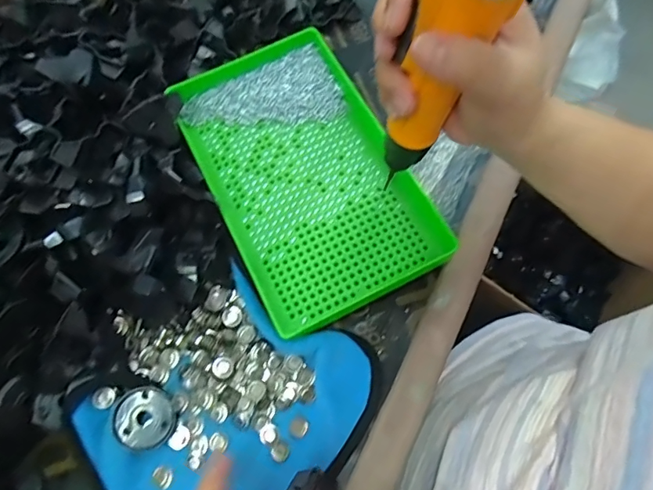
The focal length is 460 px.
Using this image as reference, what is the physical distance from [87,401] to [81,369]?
0.078 feet

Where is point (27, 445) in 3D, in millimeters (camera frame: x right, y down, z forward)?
(-207, 139, 321)

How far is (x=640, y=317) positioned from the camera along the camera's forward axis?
29.8 cm

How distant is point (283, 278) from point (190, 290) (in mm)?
73

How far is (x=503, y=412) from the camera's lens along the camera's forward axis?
0.32 metres

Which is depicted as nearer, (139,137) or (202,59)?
(139,137)

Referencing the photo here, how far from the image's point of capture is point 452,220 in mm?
396

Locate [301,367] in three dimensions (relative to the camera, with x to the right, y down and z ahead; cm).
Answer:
(-1.9, 9.2, 34.8)

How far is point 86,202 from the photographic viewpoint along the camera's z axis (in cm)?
33.9

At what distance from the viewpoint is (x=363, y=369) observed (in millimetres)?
349

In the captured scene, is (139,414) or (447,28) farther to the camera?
(139,414)

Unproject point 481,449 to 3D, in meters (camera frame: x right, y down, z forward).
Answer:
(0.104, 0.138, 0.312)

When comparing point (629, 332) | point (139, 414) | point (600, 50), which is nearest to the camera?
point (629, 332)

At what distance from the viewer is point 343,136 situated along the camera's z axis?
1.347 feet

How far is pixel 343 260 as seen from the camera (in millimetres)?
371

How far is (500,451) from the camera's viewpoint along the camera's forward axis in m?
0.30

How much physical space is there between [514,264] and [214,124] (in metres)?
0.73

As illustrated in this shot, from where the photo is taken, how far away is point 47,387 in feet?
1.07

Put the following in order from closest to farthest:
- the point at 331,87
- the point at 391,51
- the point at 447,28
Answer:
the point at 447,28, the point at 391,51, the point at 331,87

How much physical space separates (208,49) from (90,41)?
10.2 cm

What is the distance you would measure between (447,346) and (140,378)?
230mm

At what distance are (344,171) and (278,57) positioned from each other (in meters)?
0.12

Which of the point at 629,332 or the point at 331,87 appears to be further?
the point at 331,87
